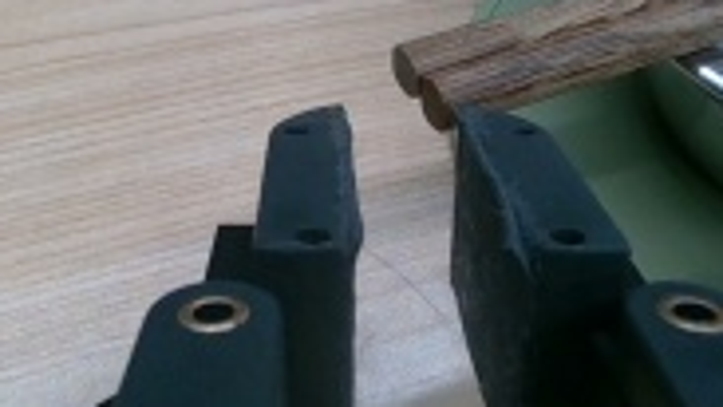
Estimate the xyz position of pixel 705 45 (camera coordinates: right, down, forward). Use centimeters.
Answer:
(4.0, -1.8, 10.0)

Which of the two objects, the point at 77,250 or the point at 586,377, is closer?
the point at 586,377

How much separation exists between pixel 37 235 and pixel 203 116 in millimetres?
43

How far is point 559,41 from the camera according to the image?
95 millimetres

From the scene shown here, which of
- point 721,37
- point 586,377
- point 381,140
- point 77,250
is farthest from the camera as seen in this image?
point 381,140

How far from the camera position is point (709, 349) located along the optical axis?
0.068 metres

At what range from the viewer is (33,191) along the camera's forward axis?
0.549 feet

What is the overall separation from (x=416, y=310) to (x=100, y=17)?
10.7 centimetres

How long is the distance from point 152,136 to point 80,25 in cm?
4.2

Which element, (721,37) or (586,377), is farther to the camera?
(721,37)

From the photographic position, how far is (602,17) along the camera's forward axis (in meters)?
0.096

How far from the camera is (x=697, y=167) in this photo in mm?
168

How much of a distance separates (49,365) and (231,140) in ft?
0.191

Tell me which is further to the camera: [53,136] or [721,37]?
[53,136]

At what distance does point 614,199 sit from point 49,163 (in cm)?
11.2

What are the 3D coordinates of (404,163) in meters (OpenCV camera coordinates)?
(0.009, -0.008, 0.175)

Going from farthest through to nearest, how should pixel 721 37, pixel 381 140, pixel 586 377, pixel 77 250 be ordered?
pixel 381 140
pixel 77 250
pixel 721 37
pixel 586 377

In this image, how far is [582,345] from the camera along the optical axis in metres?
0.077

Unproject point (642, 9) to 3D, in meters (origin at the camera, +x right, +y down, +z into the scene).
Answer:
(0.032, -0.022, 0.097)

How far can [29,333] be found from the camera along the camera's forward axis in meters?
0.148

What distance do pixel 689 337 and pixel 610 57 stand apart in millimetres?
38

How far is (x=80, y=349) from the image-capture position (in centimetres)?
14.6

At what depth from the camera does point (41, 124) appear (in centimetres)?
17.8
